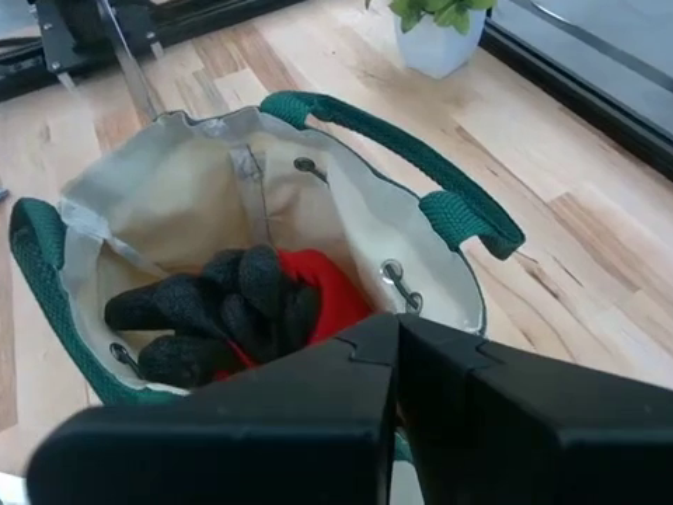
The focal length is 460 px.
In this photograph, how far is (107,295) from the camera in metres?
0.210

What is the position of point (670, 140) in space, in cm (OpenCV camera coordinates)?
(26.5, -8.8, 34.9)

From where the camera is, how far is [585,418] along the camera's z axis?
0.138 ft

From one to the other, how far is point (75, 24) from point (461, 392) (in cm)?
60.7

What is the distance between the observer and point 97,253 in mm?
211

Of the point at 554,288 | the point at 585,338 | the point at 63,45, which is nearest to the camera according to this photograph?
the point at 585,338

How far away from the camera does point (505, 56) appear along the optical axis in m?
0.461

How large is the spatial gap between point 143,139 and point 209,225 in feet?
0.164

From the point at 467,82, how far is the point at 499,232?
0.329m

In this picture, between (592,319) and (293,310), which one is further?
(592,319)

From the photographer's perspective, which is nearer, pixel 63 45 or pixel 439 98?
pixel 439 98

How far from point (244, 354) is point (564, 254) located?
23.9 centimetres

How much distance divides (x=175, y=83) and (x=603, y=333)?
476 mm

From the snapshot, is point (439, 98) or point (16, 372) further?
point (439, 98)

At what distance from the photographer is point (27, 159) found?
1.496ft

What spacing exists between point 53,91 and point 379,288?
51.3 centimetres

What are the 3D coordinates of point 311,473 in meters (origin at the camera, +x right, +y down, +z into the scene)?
(-0.002, 0.018, 0.037)

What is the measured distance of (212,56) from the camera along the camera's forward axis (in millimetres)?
535

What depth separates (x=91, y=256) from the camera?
8.20 inches

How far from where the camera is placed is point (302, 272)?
8.49 inches

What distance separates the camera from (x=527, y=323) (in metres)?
0.289

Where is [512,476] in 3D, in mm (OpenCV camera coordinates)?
(20, 25, 50)

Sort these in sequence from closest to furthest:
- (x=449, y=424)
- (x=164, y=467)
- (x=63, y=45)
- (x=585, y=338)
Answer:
(x=164, y=467), (x=449, y=424), (x=585, y=338), (x=63, y=45)
